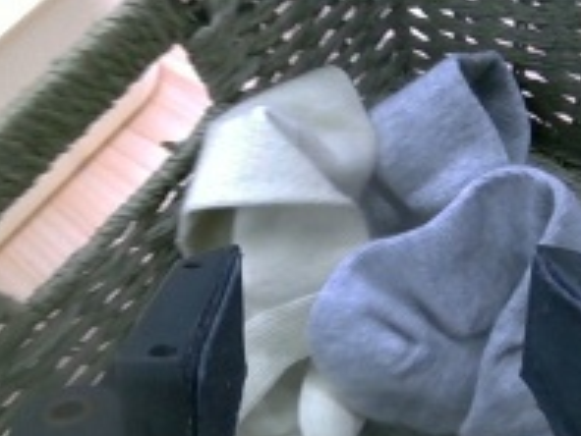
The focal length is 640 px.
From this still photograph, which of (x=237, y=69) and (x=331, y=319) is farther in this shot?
(x=237, y=69)

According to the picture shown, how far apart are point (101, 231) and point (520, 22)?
0.487 ft

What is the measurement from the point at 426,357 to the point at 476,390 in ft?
0.049

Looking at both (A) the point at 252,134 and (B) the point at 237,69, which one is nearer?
(A) the point at 252,134

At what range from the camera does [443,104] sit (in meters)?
0.181

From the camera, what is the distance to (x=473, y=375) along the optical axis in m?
0.159

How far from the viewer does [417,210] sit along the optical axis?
196 millimetres

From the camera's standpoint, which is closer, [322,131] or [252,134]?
[252,134]

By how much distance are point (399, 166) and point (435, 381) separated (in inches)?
2.66

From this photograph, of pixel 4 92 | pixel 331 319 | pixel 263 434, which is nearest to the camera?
pixel 331 319

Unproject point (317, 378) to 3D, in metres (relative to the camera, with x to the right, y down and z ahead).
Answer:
(0.008, 0.045, 0.178)

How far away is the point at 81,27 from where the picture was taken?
0.262 m

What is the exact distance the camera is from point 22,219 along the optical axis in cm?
28.7

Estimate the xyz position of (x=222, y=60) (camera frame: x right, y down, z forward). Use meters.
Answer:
(-0.019, -0.044, 0.185)

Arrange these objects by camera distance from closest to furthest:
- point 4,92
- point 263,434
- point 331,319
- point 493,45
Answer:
point 331,319 < point 263,434 < point 493,45 < point 4,92

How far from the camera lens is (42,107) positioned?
15.1 cm

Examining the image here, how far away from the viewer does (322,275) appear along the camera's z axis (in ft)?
0.549

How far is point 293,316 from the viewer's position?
0.170 meters

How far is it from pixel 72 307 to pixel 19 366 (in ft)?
0.071

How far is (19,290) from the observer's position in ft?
0.898

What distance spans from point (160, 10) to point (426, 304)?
0.321 feet

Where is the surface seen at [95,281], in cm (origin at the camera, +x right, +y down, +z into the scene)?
(-5.6, 1.9, 18.9)

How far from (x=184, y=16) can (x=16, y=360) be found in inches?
4.15
